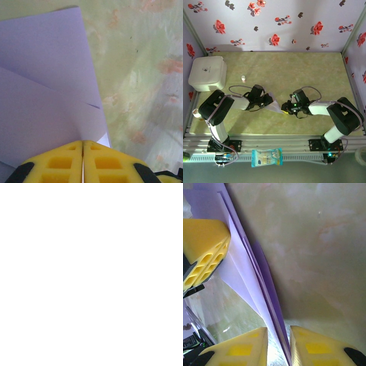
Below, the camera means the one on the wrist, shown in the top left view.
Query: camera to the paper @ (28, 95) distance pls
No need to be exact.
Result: It's about 6 cm away.
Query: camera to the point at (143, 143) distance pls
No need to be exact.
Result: It's about 19 cm away.
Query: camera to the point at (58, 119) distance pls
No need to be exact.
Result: It's about 8 cm away.
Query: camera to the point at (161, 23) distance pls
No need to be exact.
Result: It's about 17 cm away.
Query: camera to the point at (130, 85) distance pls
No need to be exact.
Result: It's about 14 cm away.
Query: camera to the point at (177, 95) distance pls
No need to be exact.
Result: It's about 28 cm away.
